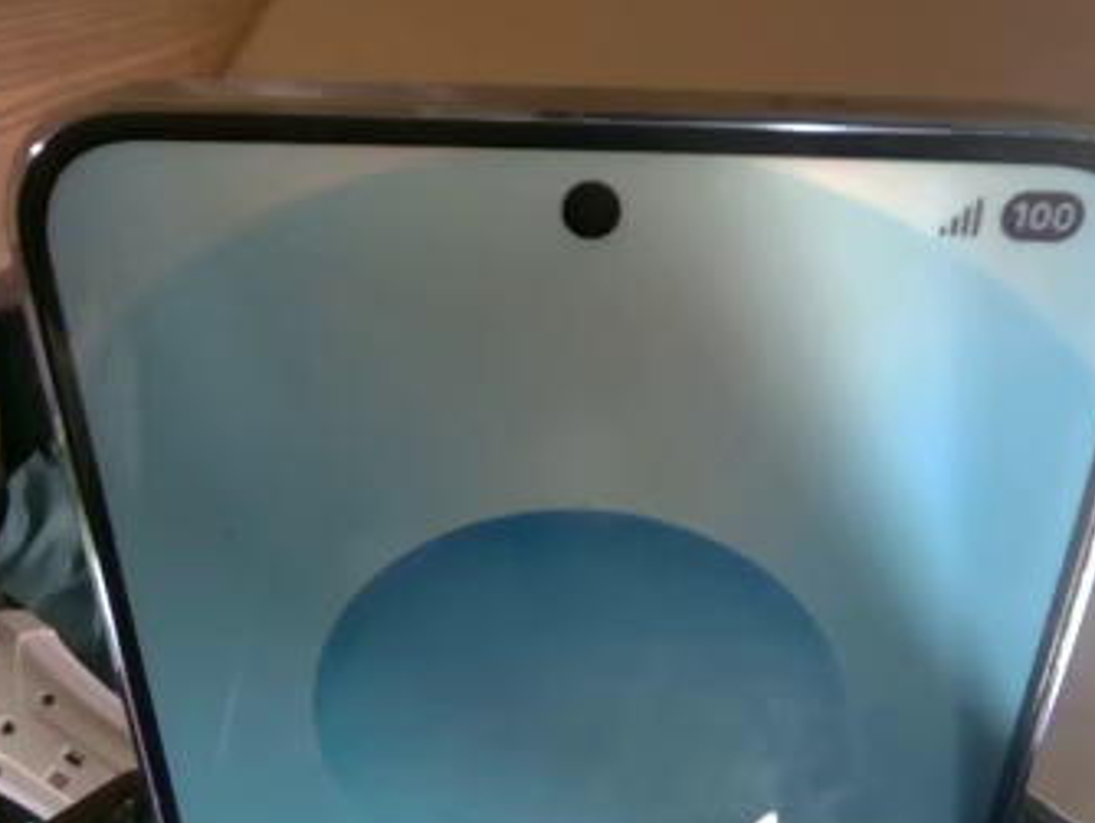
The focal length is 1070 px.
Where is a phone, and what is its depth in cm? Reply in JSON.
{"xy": [601, 411], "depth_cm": 7.3}
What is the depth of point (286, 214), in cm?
6.8
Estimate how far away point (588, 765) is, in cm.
8.7
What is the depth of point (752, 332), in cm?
7.0
